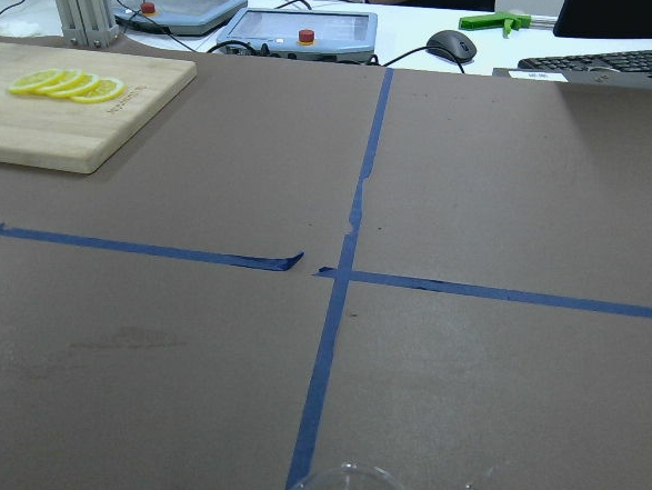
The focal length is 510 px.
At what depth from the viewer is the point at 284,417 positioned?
27.5 cm

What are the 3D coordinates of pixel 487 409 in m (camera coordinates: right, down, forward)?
(0.088, 0.090, 0.280)

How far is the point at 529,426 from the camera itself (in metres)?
0.273

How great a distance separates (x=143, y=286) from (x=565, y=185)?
366 millimetres

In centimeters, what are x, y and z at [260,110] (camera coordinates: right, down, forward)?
(-7.2, -14.7, 56.3)

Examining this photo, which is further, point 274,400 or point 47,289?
point 47,289

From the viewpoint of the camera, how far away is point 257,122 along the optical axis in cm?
54.0

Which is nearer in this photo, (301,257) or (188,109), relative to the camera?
(301,257)

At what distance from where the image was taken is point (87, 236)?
391 mm

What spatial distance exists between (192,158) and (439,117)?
267 mm

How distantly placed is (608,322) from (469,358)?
102 millimetres

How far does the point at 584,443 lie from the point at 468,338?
84 mm

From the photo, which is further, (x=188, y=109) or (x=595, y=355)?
(x=188, y=109)

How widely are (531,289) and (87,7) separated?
630 millimetres

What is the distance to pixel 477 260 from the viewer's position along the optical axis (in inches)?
14.85

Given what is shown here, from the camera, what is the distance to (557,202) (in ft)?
1.434

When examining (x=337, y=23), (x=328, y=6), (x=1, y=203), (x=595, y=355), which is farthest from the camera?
(x=328, y=6)

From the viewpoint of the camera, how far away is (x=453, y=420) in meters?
0.275

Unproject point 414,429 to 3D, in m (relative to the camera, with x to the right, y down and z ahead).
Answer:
(0.047, 0.097, 0.270)

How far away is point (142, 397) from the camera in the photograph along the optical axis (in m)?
0.283

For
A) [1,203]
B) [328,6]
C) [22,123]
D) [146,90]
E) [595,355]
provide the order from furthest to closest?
[328,6], [146,90], [22,123], [1,203], [595,355]

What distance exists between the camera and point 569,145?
0.516 m

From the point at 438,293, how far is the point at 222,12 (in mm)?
954
